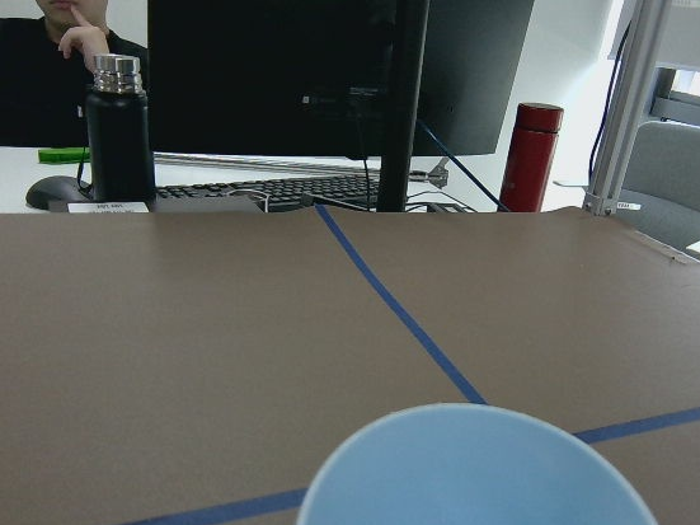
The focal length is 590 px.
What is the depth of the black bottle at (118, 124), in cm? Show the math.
Actual size ≈ 16.1 cm
Opposite edges: (112, 53), (125, 200)
Apparent size = √((125 - 112)² + (200 - 53)²) = 148 px
Depth = focal length · actual size / apparent size = 590 · 16.1 / 148 = 64.2 cm
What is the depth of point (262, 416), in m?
0.311
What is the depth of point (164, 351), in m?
0.353
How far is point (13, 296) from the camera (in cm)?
38.7
